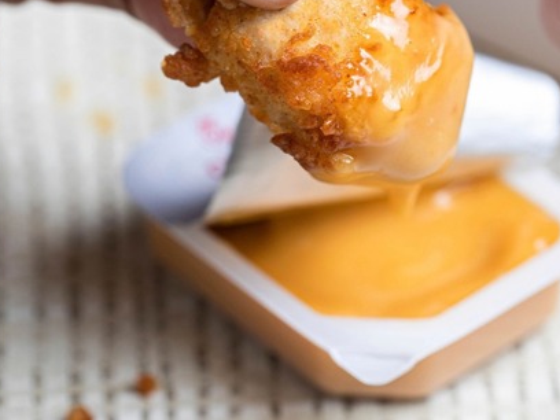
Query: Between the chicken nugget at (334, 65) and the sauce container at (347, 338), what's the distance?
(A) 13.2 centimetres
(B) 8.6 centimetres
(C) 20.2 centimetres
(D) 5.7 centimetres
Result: (D)
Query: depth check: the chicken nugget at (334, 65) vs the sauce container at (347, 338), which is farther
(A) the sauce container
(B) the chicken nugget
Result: (A)
